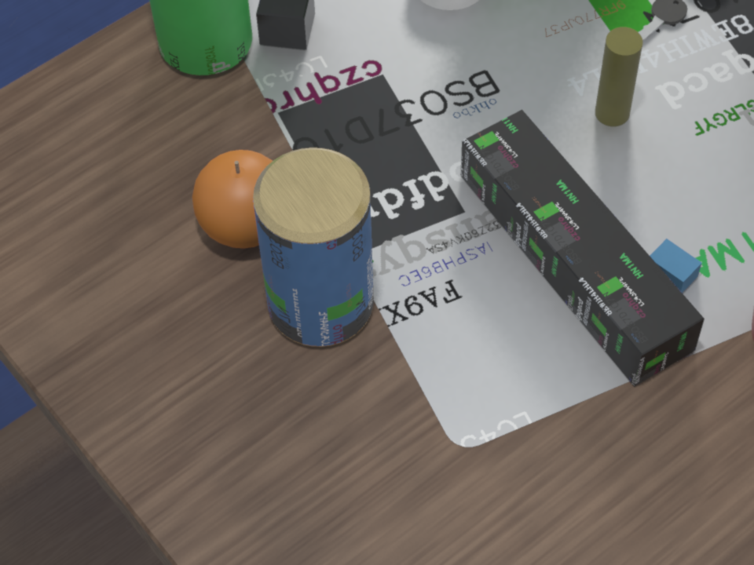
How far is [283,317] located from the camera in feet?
3.261

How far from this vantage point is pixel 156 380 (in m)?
1.003

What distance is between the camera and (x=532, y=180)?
3.382ft

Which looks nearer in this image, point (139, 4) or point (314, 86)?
point (314, 86)

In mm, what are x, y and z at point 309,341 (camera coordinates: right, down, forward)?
(-41, 36, 1005)

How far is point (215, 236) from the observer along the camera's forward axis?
3.372 ft

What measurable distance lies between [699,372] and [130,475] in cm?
34.7

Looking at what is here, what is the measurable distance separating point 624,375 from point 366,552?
0.634ft

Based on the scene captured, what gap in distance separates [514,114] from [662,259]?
0.440 ft

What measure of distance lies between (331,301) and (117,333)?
0.146m

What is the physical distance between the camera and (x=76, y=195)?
1079 millimetres

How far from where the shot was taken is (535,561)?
93.6 centimetres

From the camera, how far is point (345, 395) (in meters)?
0.996

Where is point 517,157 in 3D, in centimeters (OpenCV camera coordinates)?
(8.9, -7.9, 104.1)

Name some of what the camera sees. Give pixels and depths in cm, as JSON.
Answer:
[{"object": "box", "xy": [580, 248], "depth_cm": 100.3}, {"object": "can", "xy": [316, 246], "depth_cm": 91.6}]

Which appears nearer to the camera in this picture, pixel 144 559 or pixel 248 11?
pixel 248 11

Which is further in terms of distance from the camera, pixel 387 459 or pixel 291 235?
pixel 387 459

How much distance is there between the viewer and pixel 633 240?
1006 millimetres
